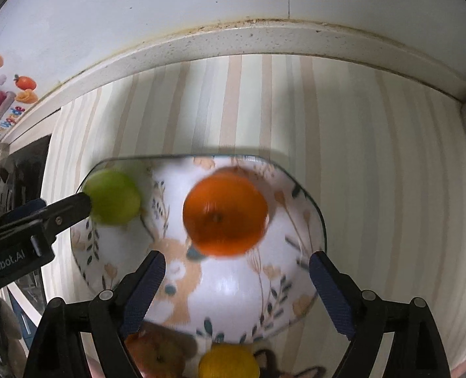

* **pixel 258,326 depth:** 14 centimeters
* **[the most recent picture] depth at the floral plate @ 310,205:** 14 centimeters
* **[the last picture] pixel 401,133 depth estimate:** 16 centimeters
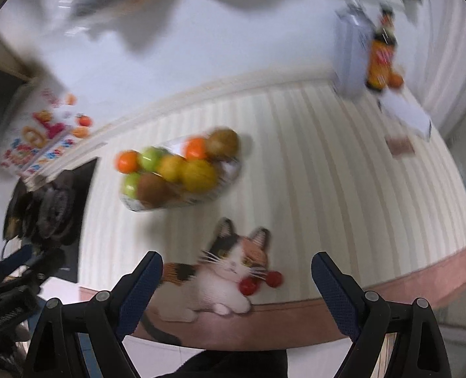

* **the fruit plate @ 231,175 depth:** 37 centimeters
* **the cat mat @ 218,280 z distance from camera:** 31 centimeters
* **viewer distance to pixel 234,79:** 46 centimeters
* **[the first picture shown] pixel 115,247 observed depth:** 19 centimeters
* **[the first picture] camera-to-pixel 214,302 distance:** 16 centimeters
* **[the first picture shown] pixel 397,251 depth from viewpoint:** 14 centimeters
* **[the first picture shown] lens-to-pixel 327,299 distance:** 8 centimeters
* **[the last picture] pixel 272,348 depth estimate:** 24 centimeters
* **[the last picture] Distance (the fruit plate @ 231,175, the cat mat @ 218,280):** 19 centimeters
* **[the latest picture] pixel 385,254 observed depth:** 25 centimeters
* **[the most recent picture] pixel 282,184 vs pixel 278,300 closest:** Pixel 278,300
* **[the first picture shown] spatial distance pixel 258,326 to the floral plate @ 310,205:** 11 centimeters
